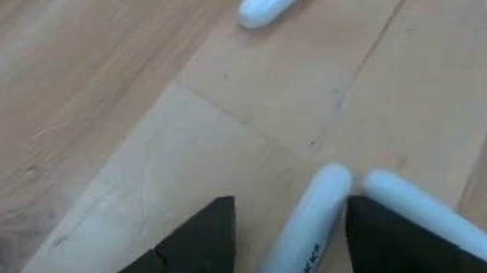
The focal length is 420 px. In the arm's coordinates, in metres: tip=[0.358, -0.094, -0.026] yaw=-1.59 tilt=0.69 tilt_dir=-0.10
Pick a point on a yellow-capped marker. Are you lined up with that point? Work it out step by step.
Yellow-capped marker: pixel (294, 260)
Where the gripper would land if lowered straight down: (294, 218)
Offset right in the picture ≈ -0.003 m
Offset up in the picture ≈ -0.012 m
Picture right, in the arm's axes = (cos(yaw), sin(yaw)) = (cos(-1.59), sin(-1.59)) = (-0.019, -1.000)
Picture up, in the arm's axes = (-sin(yaw), cos(yaw)) = (1.000, -0.019)
Move = offset right · picture right + offset up · picture up = -0.003 · (-0.019, -1.000) + (-0.012) · (1.000, -0.019) = (-0.012, 0.003) m
Target = tip + move = (0.358, -0.094) + (-0.012, 0.003) = (0.346, -0.091) m
Distance to move = √((-0.012)² + 0.003²) = 0.012 m
Lined up (within 0.02 m)? 0.012 < 0.02, so yes
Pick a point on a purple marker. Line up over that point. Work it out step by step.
Purple marker: pixel (447, 229)
Where the gripper would land if lowered straight down: (294, 218)
Offset right in the picture ≈ 0.028 m
Offset up in the picture ≈ -0.006 m
Picture right, in the arm's axes = (cos(yaw), sin(yaw)) = (cos(-1.59), sin(-1.59)) = (-0.019, -1.000)
Picture up, in the arm's axes = (-sin(yaw), cos(yaw)) = (1.000, -0.019)
Move = offset right · picture right + offset up · picture up = 0.028 · (-0.019, -1.000) + (-0.006) · (1.000, -0.019) = (-0.007, -0.028) m
Target = tip + move = (0.358, -0.094) + (-0.007, -0.028) = (0.351, -0.122) m
Distance to move = √((-0.007)² + (-0.028)²) = 0.029 m
Lined up before the move (within 0.02 m)? 0.029 ≥ 0.02, so no
